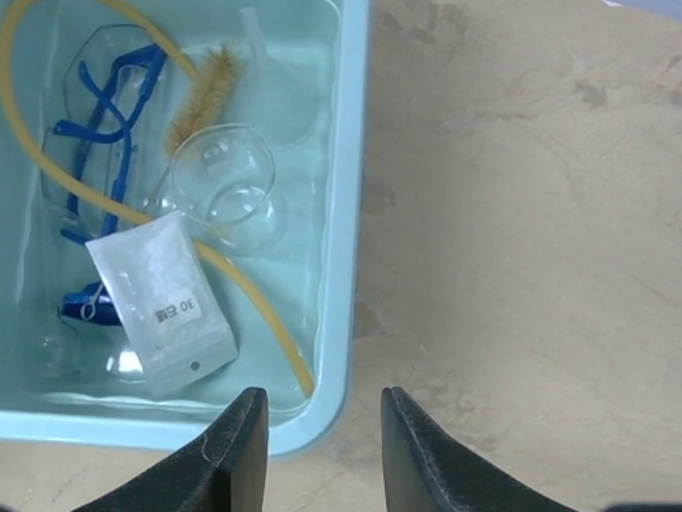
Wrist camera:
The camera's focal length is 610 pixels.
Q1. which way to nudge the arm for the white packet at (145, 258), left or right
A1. My answer: left.

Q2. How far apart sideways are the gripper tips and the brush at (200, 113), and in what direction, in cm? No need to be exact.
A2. Estimate: 8 centimeters to the left.

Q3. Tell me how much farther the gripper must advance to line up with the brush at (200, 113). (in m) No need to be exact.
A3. Approx. 0.27 meters.

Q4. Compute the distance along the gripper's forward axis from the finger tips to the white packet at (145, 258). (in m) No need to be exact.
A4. The white packet at (145, 258): 0.17 meters.

